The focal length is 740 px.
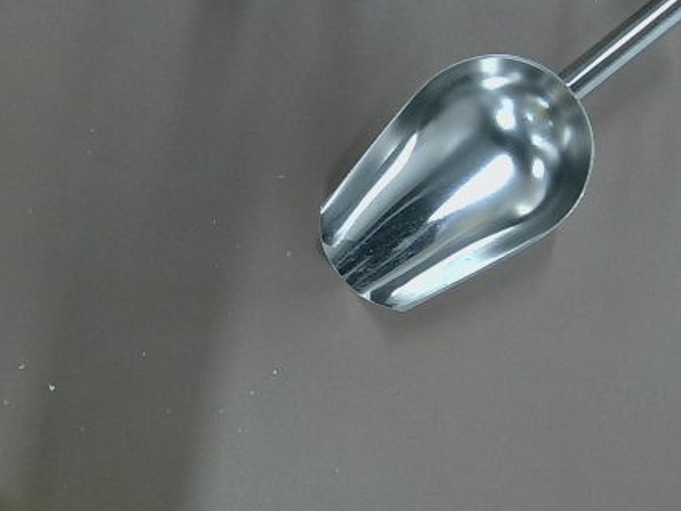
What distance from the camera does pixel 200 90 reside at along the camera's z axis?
40.0cm

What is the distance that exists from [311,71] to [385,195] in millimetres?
84

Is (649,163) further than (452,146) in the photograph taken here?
Yes

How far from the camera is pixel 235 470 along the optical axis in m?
0.39

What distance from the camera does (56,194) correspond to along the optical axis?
394 mm

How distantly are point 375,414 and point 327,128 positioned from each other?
0.16 m

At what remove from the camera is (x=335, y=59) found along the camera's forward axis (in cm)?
40.4

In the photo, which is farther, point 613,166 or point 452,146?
point 613,166

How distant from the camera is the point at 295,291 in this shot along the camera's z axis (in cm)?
39.8

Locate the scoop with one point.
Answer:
[461, 190]

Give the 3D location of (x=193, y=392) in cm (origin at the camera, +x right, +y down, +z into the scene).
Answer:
(-7.8, 7.2, 39.4)

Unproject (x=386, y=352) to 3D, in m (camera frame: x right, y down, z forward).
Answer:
(0.025, 0.052, 0.399)

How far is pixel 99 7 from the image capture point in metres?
0.40

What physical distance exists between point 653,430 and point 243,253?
9.48 inches

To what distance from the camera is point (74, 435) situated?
0.39m

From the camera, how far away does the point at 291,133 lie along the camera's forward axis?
40.1 centimetres

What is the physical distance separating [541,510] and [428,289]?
13.4 centimetres
